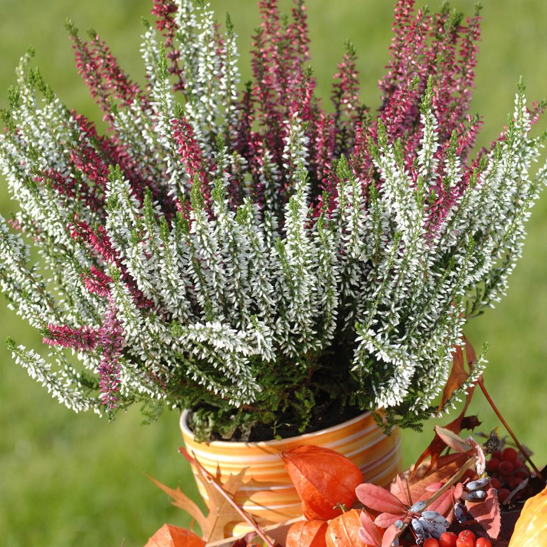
Straight-line distance, the orange oak leaf at pixel (214, 504) to the pink heather flower at pixel (109, 358)?
Answer:
112 mm.
Find the depth of the orange oak leaf at pixel (214, 504).
Answer:
665 mm.
Less than 1400 mm between the lens and the orange striped pot at pixel (272, 472)?
Answer:
Yep.
What is the depth value of the pink heather flower at pixel (109, 358)?
Answer:
624 mm.
I'd like the distance from the camera to the surface at (273, 467).
Answer:
657 mm.
